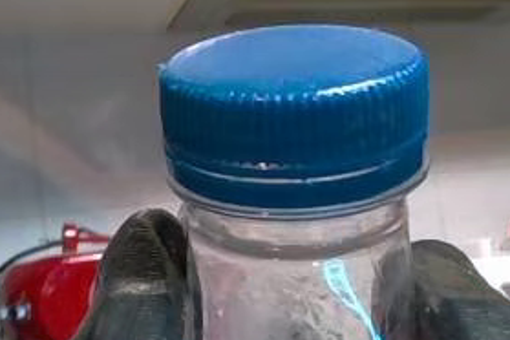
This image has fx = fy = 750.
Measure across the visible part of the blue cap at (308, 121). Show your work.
Actual size ≈ 2.8 cm
Edges: (161, 121), (428, 121)
Size in pixels = 428 − 161 = 267 px
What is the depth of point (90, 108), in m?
0.92
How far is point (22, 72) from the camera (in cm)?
90.0
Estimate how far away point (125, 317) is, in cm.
7.5
